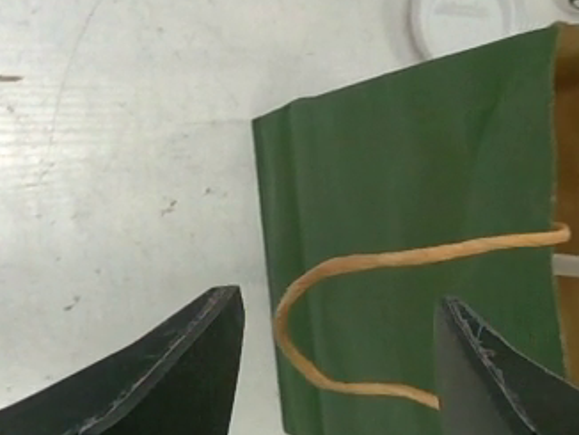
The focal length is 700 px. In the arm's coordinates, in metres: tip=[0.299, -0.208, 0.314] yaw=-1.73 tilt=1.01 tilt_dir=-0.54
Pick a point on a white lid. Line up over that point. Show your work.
White lid: at (466, 4)
Going straight down, the gripper lands at: (100, 264)
Offset right in the image ≈ 0.253 m
Offset up in the image ≈ 0.191 m
Image right, in the arm's axes = (cos(yaw), sin(yaw)) = (cos(-1.73), sin(-1.73)) = (-0.159, -0.987)
Image up, in the arm's axes = (-sin(yaw), cos(yaw)) = (0.987, -0.159)
Move = offset right × image right + offset up × image up = 0.253 × (-0.159, -0.987) + 0.191 × (0.987, -0.159) = (0.148, -0.280) m
Target = tip + move = (0.299, -0.208) + (0.148, -0.280) = (0.447, -0.488) m
Distance to move = √(0.148² + (-0.280)²) = 0.317 m
Lined up already (within 0.02 m)? 0.317 ≥ 0.02, so no
